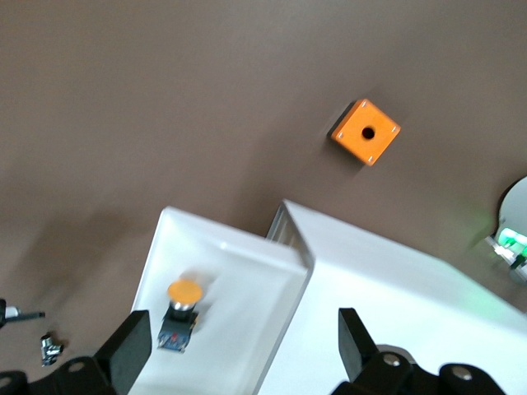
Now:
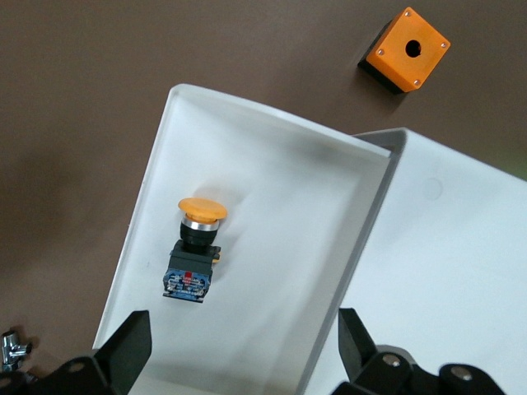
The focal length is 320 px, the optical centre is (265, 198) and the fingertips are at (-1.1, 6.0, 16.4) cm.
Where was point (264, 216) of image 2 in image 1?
[229, 291]
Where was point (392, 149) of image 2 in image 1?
[309, 268]
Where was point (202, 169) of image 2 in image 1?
[185, 260]
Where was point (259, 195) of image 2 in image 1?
[226, 277]
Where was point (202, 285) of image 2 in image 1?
[184, 342]
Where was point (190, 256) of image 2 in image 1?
[175, 323]
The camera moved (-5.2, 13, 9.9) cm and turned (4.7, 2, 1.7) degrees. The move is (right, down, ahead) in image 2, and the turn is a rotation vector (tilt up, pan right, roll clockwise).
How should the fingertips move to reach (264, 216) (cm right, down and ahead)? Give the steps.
In image 1: (229, 291)
Lens distortion: small
Corrected for the turn = (229, 291) rotated by (-4.7, -2, -1.7) degrees = (220, 322)
Parallax in y = 322 − 216 = 106 px
Pixels from centre = 322 − 198 = 124 px
Depth = (focal length × move down − pixels from centre × move ahead) ÷ parallax = (320 × 13 − 124 × 9.9) ÷ 106 = (4160 − 1227.6) ÷ 106 = 2932.4 ÷ 106 = 27.7 cm
Right of the camera = (x − centre x) × depth ÷ focal length = (264 − 265) × 27.7 ÷ 320 = -0.1 cm
Down from the camera = (y − centre y) × depth ÷ focal length = (216 − 198) × 27.7 ÷ 320 = 1.6 cm
Offset = (right, down, depth) − fingertips = (-0.1, 1.6, 27.7) − (-1.1, 6.0, 16.4) = (1.0, -4.4, 11.3) cm
If I closed now, would that point be between the fingertips? no
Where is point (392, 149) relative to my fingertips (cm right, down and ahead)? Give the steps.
In image 1: (309, 268)
Lens distortion: small
Corrected for the turn = (309, 268) rotated by (-4.7, -2, -1.7) degrees = (301, 294)
Parallax in y = 294 − 149 = 145 px
Pixels from centre = 294 − 198 = 96 px
Depth = (focal length × move down − pixels from centre × move ahead) ÷ parallax = (320 × 13 − 96 × 9.9) ÷ 145 = (4160 − 950.4) ÷ 145 = 3209.6 ÷ 145 = 22.1 cm
Right of the camera = (x − centre x) × depth ÷ focal length = (392 − 265) × 22.1 ÷ 320 = 8.8 cm
Down from the camera = (y − centre y) × depth ÷ focal length = (149 − 198) × 22.1 ÷ 320 = -3.4 cm
Offset = (right, down, depth) − fingertips = (8.8, -3.4, 22.1) − (-1.1, 6.0, 16.4) = (9.9, -9.4, 5.7) cm
If I closed now, would that point be between the fingertips? no
